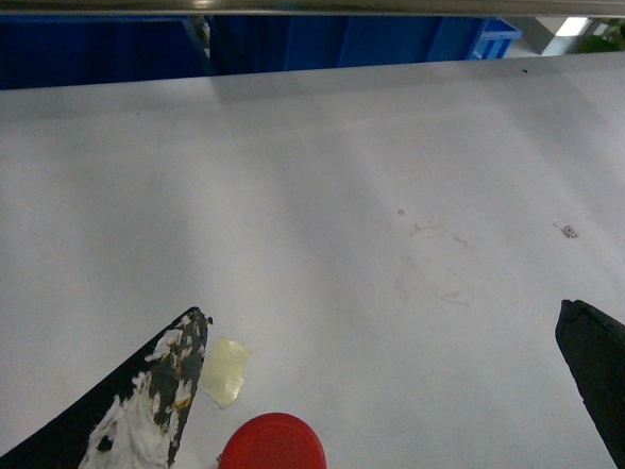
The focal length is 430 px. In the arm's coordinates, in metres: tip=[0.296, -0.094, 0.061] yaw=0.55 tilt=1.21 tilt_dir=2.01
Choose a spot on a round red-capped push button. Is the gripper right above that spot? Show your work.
Round red-capped push button: pixel (274, 441)
Spot straight below the gripper: (290, 449)
Gap right in the picture ≈ -0.015 m
Gap up in the picture ≈ -0.011 m
Picture right, in the arm's axes = (cos(yaw), sin(yaw)) = (cos(0.55), sin(0.55)) = (0.853, 0.523)
Picture up, in the arm's axes = (-sin(yaw), cos(yaw)) = (-0.523, 0.853)
Move = gap right · picture right + gap up · picture up = -0.015 · (0.853, 0.523) + (-0.011) · (-0.523, 0.853) = (-0.007, -0.017) m
Target = tip + move = (0.296, -0.094) + (-0.007, -0.017) = (0.289, -0.111) m
Length of the move = √((-0.007)² + (-0.017)²) = 0.018 m
Lined up (within 0.02 m)? 0.018 < 0.02, so yes
